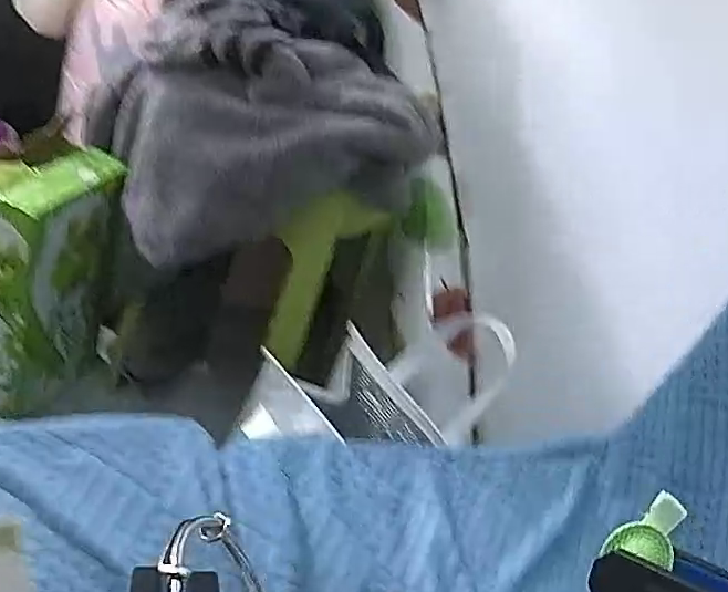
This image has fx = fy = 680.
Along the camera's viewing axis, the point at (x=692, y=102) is 61 centimetres out.
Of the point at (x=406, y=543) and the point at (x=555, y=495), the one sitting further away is the point at (x=555, y=495).
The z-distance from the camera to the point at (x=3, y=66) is 120 centimetres.
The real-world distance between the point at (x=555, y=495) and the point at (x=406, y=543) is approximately 17 centimetres.
